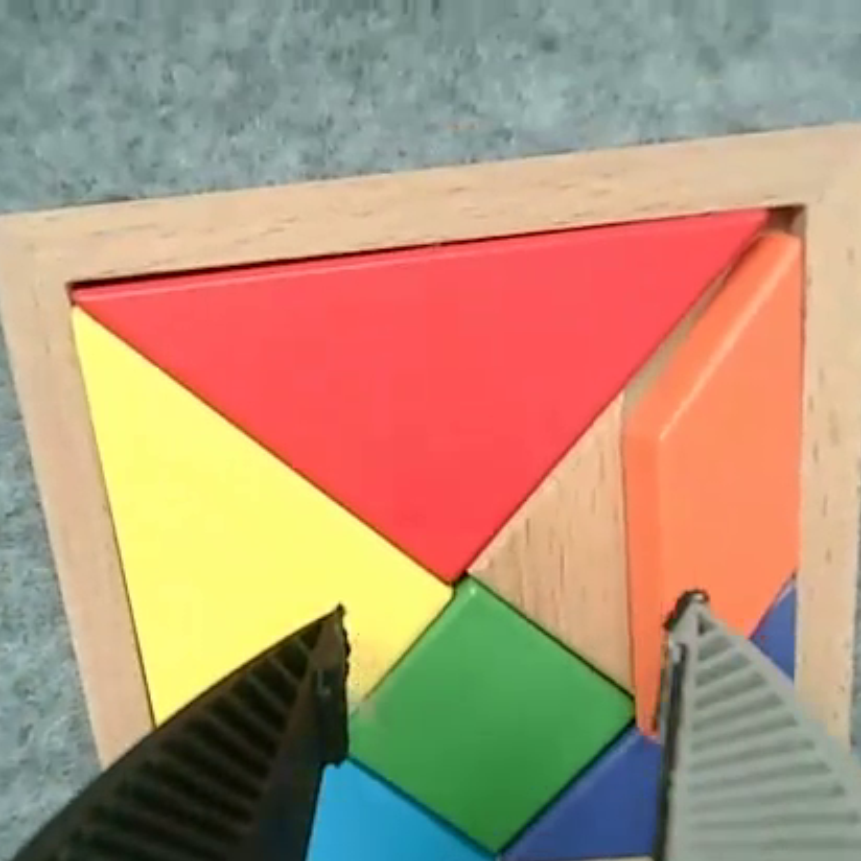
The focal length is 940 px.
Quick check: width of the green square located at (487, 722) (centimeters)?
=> 3.5
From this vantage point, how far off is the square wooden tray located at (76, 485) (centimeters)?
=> 13.7
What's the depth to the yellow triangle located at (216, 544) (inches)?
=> 5.5
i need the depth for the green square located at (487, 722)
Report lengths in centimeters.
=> 14.9
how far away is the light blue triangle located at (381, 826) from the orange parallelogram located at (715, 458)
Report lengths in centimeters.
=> 7.9
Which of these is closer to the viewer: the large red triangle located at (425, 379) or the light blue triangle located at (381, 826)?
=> large red triangle
